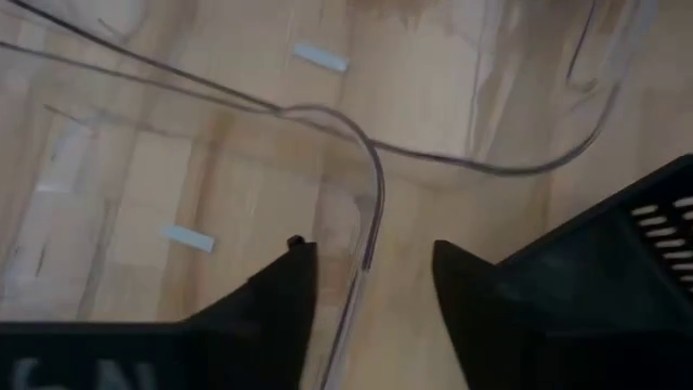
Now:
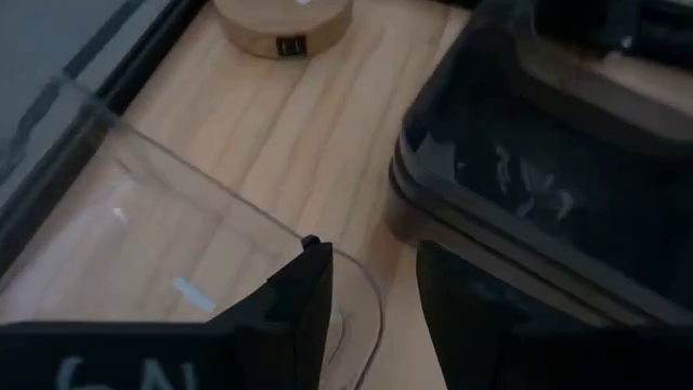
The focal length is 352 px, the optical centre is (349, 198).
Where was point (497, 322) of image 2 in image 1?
on the gripper
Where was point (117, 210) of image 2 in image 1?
out of view
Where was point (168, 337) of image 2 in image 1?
on the gripper
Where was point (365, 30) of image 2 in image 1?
out of view
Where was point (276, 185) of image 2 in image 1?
out of view
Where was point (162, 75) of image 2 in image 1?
out of view
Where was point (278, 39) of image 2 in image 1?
out of view
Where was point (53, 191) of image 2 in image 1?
out of view
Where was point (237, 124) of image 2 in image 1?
out of view
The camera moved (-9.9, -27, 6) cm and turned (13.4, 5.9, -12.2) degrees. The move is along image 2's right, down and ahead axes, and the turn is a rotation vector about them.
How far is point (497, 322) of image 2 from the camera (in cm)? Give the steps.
Same point in image 1: it moves with the camera, so can't triangulate
Depth by eye ≈ 6.2 cm
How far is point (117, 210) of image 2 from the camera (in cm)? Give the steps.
Same point in image 1: out of view, so can't triangulate
Depth by eye ≈ 26.2 cm
